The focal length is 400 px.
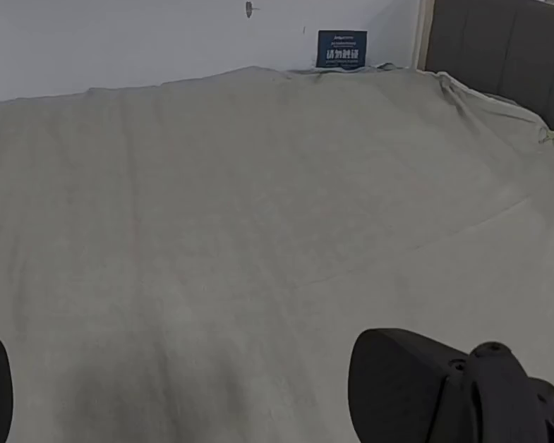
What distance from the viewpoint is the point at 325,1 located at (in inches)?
41.11

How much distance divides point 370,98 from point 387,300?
1.995 ft

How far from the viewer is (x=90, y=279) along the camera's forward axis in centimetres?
38.7

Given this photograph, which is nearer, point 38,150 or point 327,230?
point 327,230

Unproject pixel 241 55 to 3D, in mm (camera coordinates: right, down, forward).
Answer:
(-87, -457, 1043)

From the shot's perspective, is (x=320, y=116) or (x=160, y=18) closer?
(x=320, y=116)

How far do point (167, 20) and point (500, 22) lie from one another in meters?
0.877

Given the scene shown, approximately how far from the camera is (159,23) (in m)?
0.902

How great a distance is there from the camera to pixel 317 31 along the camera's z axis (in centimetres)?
109.0

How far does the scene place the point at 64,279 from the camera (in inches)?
14.91

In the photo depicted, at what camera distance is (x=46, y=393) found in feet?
0.913

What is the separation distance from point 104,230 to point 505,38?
3.323ft

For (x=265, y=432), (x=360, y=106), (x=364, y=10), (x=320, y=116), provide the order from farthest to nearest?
(x=364, y=10) → (x=360, y=106) → (x=320, y=116) → (x=265, y=432)

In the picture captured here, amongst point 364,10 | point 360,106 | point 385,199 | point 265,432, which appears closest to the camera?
point 265,432

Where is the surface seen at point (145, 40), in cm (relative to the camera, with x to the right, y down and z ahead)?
(-32.7, -46.2, 91.4)

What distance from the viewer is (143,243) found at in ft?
1.452

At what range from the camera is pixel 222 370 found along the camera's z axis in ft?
1.101

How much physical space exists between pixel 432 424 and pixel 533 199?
0.657m

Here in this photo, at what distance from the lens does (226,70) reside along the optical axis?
41.38 inches

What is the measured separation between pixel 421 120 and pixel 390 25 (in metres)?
0.547

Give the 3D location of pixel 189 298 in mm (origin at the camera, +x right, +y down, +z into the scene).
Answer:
(-85, 78, 393)

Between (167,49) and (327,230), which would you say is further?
(167,49)

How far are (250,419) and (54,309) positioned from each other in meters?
0.211
